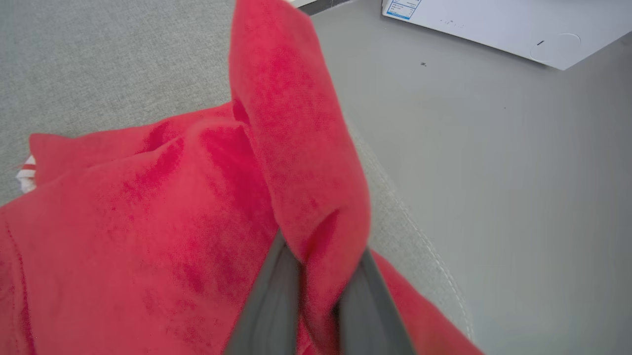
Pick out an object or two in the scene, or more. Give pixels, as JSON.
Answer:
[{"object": "floor", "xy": [494, 172]}]

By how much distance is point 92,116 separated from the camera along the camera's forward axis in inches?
5.78

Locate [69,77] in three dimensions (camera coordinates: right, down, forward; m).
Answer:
(-0.164, -0.065, 0.152)

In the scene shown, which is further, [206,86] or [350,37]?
[350,37]

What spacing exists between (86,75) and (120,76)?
2.2 centimetres

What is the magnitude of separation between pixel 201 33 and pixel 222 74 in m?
0.043

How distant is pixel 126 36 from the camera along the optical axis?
0.171 m

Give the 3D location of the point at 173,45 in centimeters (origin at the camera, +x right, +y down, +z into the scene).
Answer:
(-10.5, -9.7, 17.6)

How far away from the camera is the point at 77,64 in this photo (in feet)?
0.513

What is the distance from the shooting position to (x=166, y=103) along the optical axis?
0.159m

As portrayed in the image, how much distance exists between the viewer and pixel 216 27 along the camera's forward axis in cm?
19.0

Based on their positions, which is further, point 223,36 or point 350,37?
point 350,37

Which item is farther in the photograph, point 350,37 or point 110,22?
point 350,37

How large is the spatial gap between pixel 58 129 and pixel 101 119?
0.082ft

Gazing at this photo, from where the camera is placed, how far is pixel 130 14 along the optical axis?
0.586ft

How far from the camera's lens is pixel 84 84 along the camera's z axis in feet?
0.500

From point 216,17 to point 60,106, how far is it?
128mm

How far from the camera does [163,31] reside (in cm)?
17.8
